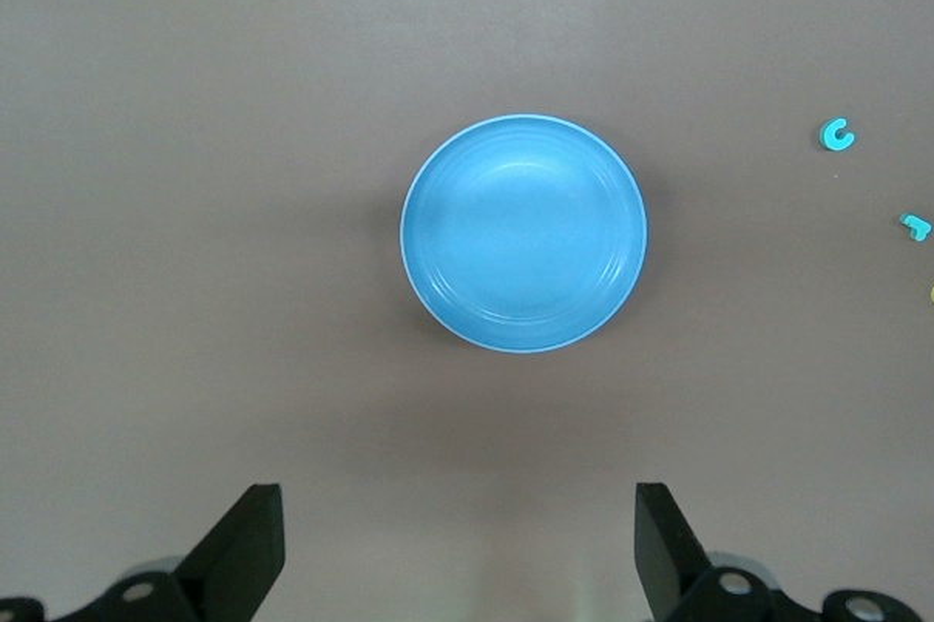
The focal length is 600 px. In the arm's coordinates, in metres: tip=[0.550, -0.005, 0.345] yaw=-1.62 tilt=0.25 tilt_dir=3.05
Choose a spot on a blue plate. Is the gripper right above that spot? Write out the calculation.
Blue plate: pixel (522, 216)
Where the gripper would land: (489, 207)
Offset right in the image ≈ 0.027 m
Offset up in the image ≈ -0.009 m
Image right, in the arm's axes = (cos(yaw), sin(yaw)) = (cos(-1.62), sin(-1.62)) = (-0.049, -0.999)
Image up, in the arm's axes = (-sin(yaw), cos(yaw)) = (0.999, -0.049)
Move = offset right * image right + offset up * image up = 0.027 * (-0.049, -0.999) + (-0.009) * (0.999, -0.049) = (-0.010, -0.027) m
Goal = tip + move = (0.550, -0.005) + (-0.010, -0.027) = (0.540, -0.032) m
Length of the move = sqrt((-0.010)^2 + (-0.027)^2) = 0.029 m
Lined up (within 0.02 m)? 0.029 >= 0.02, so no
